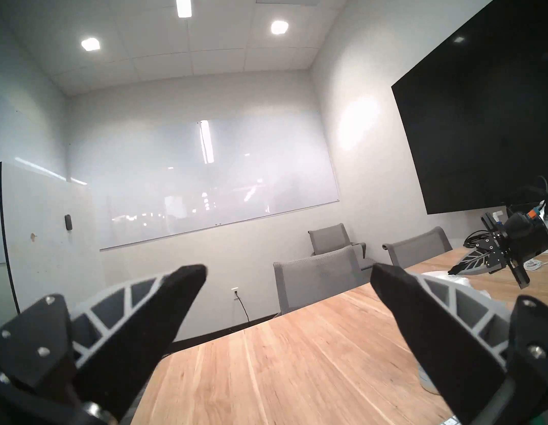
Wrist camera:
[INFO] pixel column 309, row 8 depth value: 211 cm.
[INFO] farther item, pixel column 299, row 116 vs pixel column 379, row 178: Pixel column 299, row 116.
[INFO] estimated depth of pixel column 423, row 104: 141 cm.
[INFO] pixel column 457, row 92 distance from viewpoint: 116 cm.
[INFO] pixel column 429, row 389 distance from lens: 40 cm.
